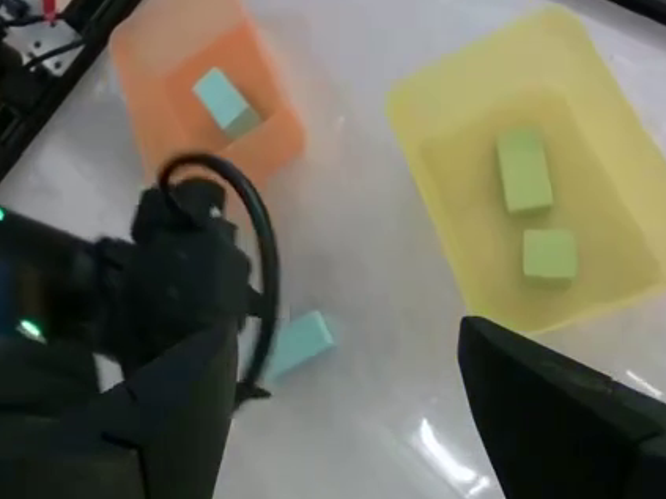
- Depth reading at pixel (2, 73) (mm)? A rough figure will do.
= 517
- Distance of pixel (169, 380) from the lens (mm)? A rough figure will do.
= 75
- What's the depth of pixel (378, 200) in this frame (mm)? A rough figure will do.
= 408
